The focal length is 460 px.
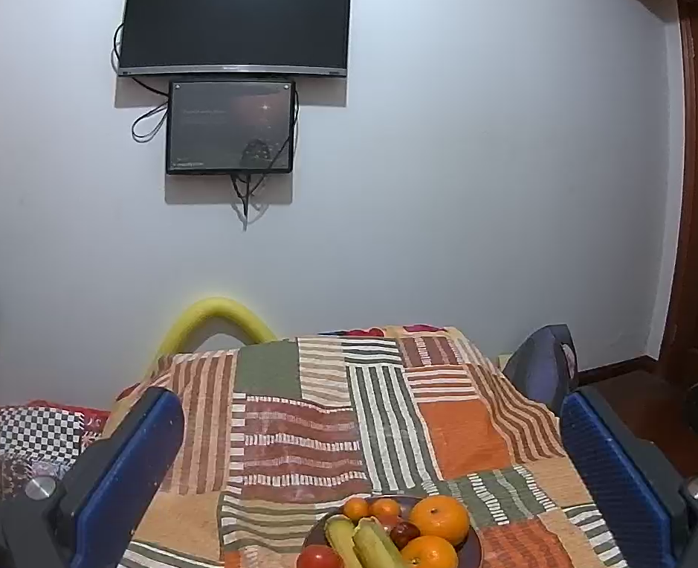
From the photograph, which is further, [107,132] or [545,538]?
[107,132]

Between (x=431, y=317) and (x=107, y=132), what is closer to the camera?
(x=107, y=132)

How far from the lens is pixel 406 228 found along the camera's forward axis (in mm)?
1587

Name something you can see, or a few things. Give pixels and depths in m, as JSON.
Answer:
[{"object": "red tomato", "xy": [319, 566], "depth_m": 0.386}, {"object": "TV", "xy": [235, 14], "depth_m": 1.205}, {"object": "striped patchwork cloth", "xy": [298, 435], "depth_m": 0.652}]

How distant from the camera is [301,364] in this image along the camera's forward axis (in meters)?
0.796

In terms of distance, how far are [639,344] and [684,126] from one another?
3.867ft

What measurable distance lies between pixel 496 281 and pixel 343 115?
34.11 inches

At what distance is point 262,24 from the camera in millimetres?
1235

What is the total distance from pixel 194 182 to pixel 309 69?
50.6cm

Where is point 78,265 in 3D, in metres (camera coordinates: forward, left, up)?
(1.329, 0.901, 0.051)

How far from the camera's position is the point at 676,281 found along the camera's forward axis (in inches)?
74.40

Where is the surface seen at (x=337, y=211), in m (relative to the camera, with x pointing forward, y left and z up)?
(1.511, 0.040, 0.240)

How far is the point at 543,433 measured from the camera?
2.222 ft

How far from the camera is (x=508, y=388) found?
85.6 centimetres

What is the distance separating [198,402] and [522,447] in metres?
0.506

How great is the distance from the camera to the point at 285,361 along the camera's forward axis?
0.793 m

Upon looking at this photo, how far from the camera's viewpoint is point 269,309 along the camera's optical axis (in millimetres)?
1532
